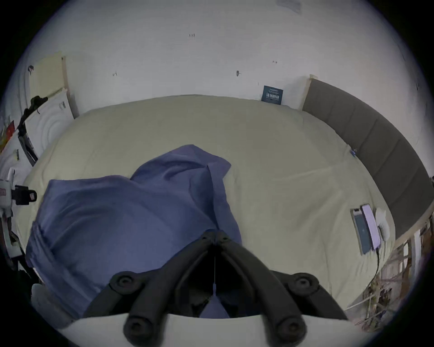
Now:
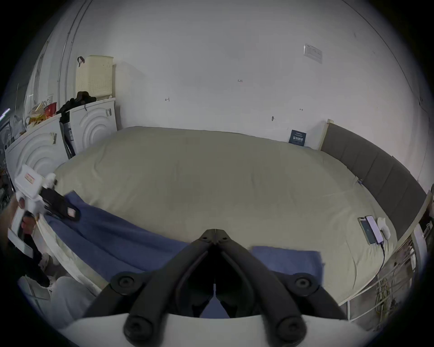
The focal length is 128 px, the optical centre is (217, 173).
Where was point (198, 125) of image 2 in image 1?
[149, 93]
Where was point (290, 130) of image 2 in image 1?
[262, 86]
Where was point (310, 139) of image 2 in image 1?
[289, 97]
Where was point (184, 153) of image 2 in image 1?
[112, 132]
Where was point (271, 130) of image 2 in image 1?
[238, 88]
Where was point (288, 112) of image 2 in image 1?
[258, 65]
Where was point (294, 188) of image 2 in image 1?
[244, 162]
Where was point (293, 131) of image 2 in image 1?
[266, 88]
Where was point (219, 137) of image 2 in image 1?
[166, 102]
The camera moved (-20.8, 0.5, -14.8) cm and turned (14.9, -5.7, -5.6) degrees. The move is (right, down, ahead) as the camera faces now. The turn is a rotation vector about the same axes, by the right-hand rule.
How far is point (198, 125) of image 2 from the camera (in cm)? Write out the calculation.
Same point in image 1: (149, 93)
Lens distortion: too large to triangulate
Depth by eye: about 111.9 cm
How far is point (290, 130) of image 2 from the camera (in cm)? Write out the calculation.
Same point in image 1: (262, 86)
Lens distortion: too large to triangulate
Depth by eye: about 104.9 cm
